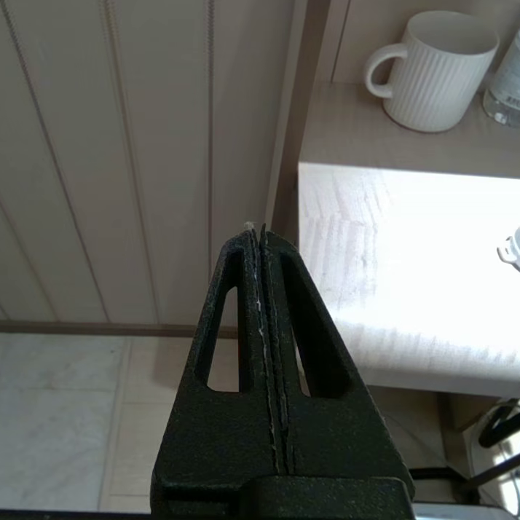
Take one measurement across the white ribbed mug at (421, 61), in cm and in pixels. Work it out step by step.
True size: about 10.8 cm
Edges: (390, 45), (476, 91)
Apparent size = sqrt((476 - 390)^2 + (91 - 45)^2) = 98 px
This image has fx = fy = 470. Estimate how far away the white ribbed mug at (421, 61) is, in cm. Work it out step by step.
Depth = focal length * true size / apparent size = 470 * 10.8 / 98 = 51.8 cm
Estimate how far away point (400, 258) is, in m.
0.43
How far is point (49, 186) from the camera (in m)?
0.83
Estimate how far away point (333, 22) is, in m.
0.56
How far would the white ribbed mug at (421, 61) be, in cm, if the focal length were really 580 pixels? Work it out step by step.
Depth = focal length * true size / apparent size = 580 * 10.8 / 98 = 63.9 cm
